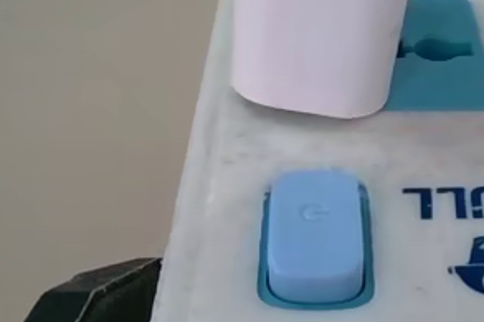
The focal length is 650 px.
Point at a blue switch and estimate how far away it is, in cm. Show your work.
Location: (317, 243)
Opposite edges: (266, 236), (364, 236)
Size in the image = 364 - 266 = 98 px
Physical size: about 1.1 cm
Distance from the camera = focal length * physical size / size in the image = 650 * 1.1 / 98 = 7.3 cm
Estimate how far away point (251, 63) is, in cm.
8.8
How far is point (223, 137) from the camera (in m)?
0.091
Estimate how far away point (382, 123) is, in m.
0.091
